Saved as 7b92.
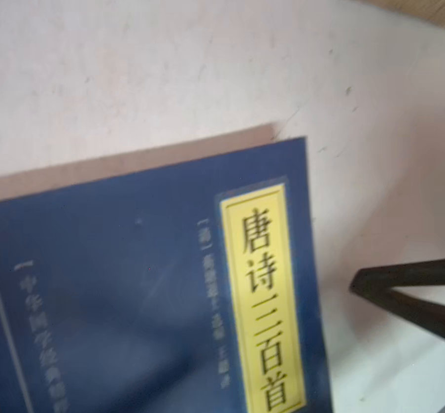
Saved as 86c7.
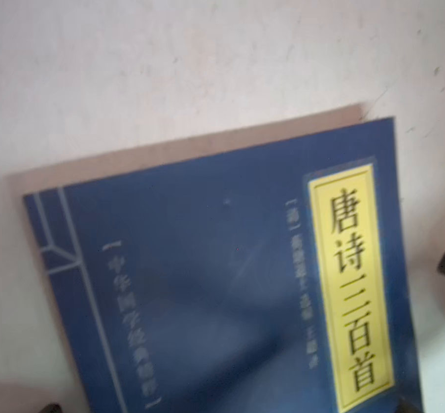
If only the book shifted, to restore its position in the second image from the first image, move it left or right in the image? Right.
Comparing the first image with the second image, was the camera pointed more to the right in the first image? Yes.
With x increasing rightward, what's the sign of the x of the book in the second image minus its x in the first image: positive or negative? Positive.
